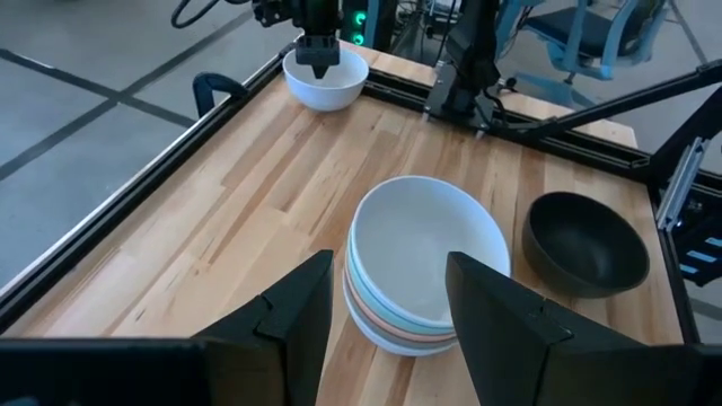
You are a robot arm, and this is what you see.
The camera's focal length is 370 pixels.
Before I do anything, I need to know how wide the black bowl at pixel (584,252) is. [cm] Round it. 15cm
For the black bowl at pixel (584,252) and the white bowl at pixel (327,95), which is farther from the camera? the white bowl
